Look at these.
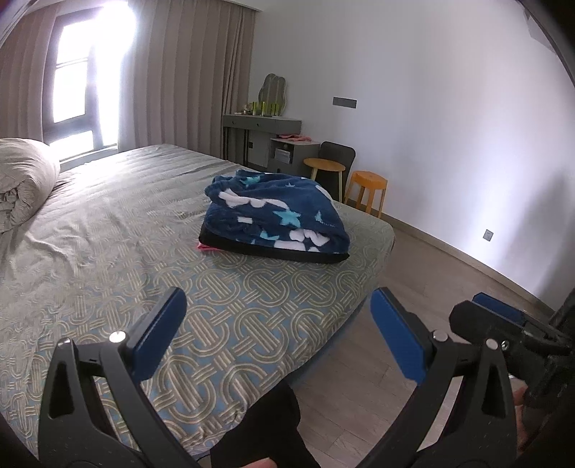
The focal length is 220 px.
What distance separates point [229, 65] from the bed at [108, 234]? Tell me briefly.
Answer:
Roughly 269 cm.
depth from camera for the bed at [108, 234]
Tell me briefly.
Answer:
The bed at [108, 234] sits about 45 cm away.
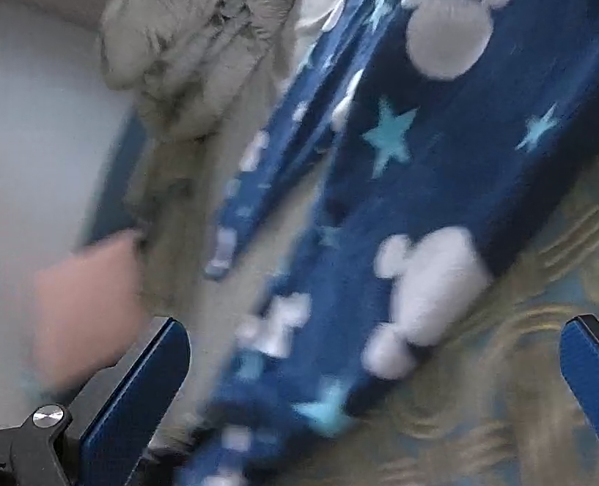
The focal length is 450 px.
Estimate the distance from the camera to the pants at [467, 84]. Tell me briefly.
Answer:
23 cm.
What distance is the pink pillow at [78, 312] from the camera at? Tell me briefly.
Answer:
About 119 cm.
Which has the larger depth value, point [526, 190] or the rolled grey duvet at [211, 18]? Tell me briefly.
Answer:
The more distant is the rolled grey duvet at [211, 18].
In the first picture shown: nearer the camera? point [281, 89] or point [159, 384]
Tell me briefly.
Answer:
Pretty sure it's point [159, 384].
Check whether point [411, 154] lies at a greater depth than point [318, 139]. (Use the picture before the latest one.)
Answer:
no
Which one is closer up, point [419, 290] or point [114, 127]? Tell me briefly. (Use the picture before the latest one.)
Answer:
Closer: point [419, 290]
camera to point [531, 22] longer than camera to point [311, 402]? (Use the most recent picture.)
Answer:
no
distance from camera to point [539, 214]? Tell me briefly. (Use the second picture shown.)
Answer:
It's 17 cm away.
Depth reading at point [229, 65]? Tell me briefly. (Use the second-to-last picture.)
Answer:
Maybe 217 cm.
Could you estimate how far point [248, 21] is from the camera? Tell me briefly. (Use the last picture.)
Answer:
About 89 cm.
